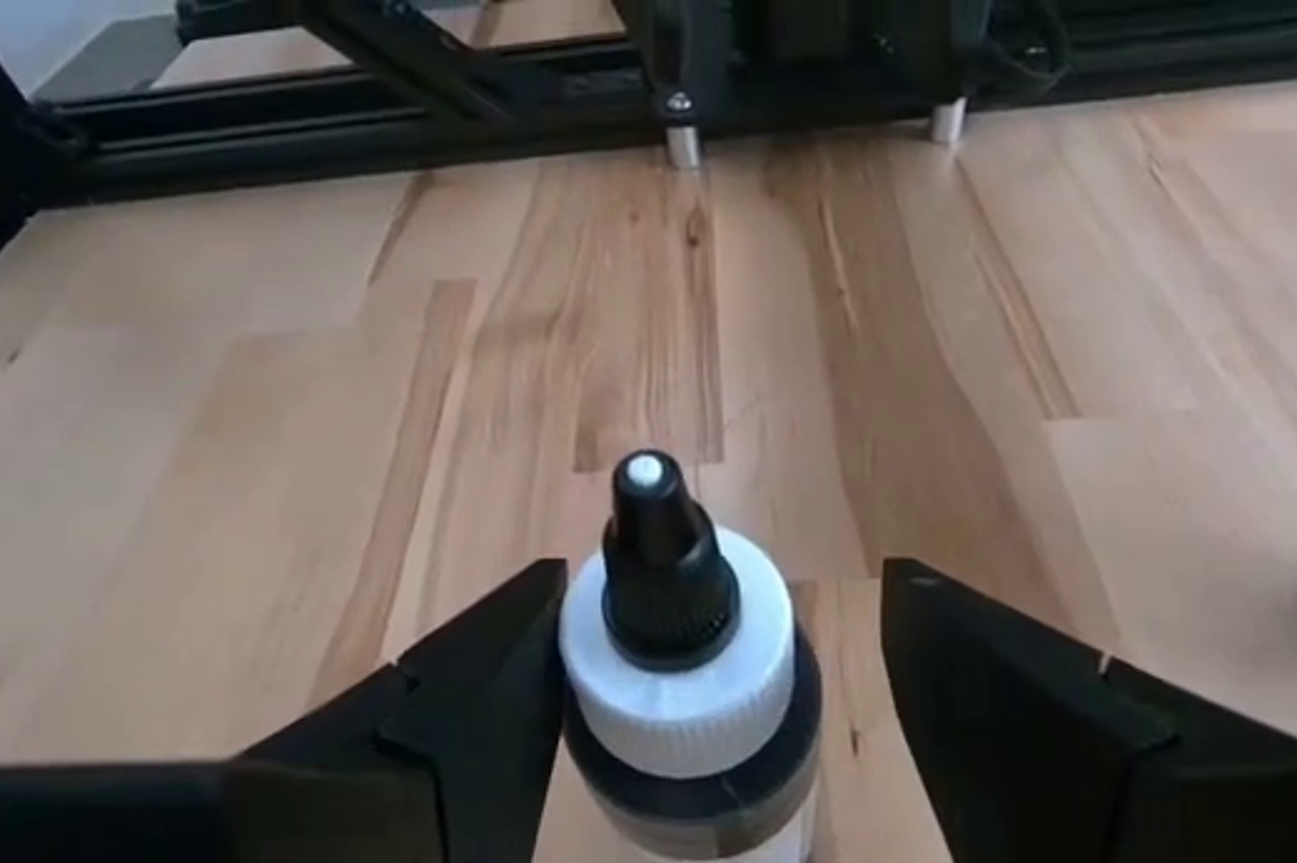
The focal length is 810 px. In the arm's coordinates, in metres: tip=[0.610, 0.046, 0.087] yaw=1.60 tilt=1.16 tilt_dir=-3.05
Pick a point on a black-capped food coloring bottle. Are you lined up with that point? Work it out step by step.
Black-capped food coloring bottle: pixel (684, 647)
Going straight down, the gripper lands at: (767, 818)
Offset right in the image ≈ -0.006 m
Offset up in the image ≈ -0.019 m (as if seen from straight overhead; perspective puts the point's pixel above the landing spot)
Image right, in the arm's axes = (cos(yaw), sin(yaw)) = (cos(1.60), sin(1.60)) = (-0.029, 1.000)
Image up, in the arm's axes = (-sin(yaw), cos(yaw)) = (-1.000, -0.029)
Move = offset right × image right + offset up × image up = -0.006 × (-0.029, 1.000) + (-0.019) × (-1.000, -0.029) = (0.019, -0.005) m
Goal = tip + move = (0.610, 0.046) + (0.019, -0.005) = (0.629, 0.041) m
Length of the move = √(0.019² + (-0.005)²) = 0.01965 m
Lined up (within 0.02 m)? 0.01965 < 0.02, so yes
